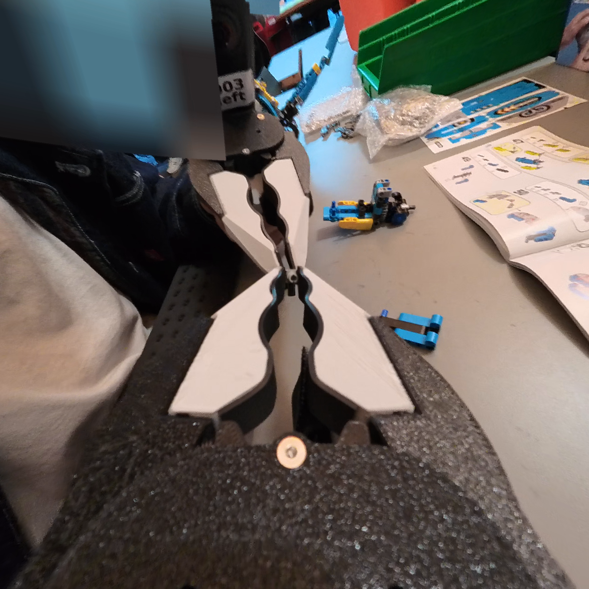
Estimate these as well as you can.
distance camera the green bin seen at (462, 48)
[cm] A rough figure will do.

37

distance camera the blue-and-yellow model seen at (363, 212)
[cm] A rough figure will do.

28

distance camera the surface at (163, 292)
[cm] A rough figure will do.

37

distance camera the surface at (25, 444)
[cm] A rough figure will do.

17

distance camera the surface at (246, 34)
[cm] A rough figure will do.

15

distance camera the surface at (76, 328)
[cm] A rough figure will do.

23

